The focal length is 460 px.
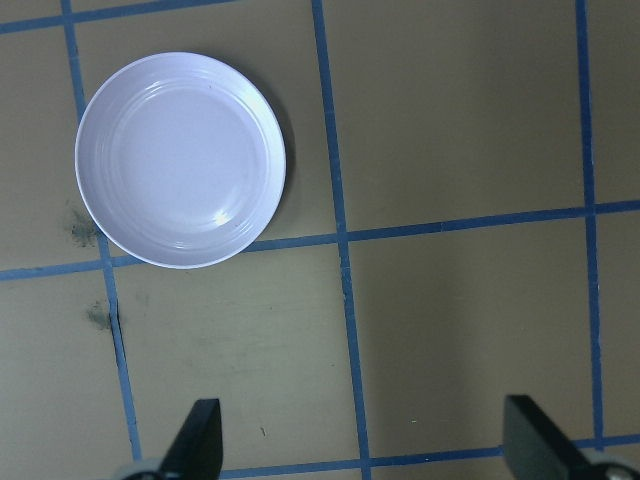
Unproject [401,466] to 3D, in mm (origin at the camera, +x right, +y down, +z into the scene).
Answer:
(79, 240, 483)

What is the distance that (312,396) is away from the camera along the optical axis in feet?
1.571

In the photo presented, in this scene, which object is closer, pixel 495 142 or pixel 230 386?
pixel 495 142

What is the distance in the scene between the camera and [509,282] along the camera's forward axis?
1.505ft

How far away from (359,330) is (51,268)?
12.69 inches

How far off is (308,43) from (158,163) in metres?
0.187

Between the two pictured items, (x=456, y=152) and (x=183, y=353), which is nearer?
(x=456, y=152)

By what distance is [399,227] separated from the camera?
457 mm

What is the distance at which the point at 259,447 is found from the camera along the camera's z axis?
0.487 meters

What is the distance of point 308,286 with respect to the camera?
46.7cm

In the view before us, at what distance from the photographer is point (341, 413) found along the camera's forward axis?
480mm

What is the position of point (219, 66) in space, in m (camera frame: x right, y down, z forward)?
(-0.098, -0.157, 0.425)

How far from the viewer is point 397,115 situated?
1.463 feet

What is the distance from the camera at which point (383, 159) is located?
1.479 ft

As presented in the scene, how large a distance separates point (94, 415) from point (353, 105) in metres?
0.420

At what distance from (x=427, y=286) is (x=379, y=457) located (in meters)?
0.188

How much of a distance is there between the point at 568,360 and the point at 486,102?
10.63 inches

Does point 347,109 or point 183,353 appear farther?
point 183,353

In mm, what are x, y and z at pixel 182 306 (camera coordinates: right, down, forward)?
(-147, 71, 474)

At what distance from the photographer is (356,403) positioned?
18.82 inches

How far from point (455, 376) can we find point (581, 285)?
0.154 meters
